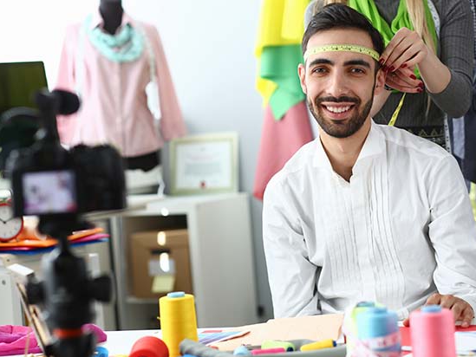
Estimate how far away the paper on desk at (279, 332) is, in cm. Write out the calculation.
Edges: (214, 344), (341, 331)
Actual size ≈ 22.6 cm
Apparent size = √((341 − 214)² + (344 − 331)²) = 128 px
Focal length ≈ 840 px
Distance from the camera = focal length × actual size ÷ apparent size = 840 × 22.6 ÷ 128 = 148.3 cm
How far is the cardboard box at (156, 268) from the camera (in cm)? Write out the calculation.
Edges: (155, 230), (155, 298)
Actual size ≈ 30.5 cm
Apparent size = 298 − 230 = 68 px
Distance from the camera = focal length × actual size ÷ apparent size = 840 × 30.5 ÷ 68 = 376.8 cm
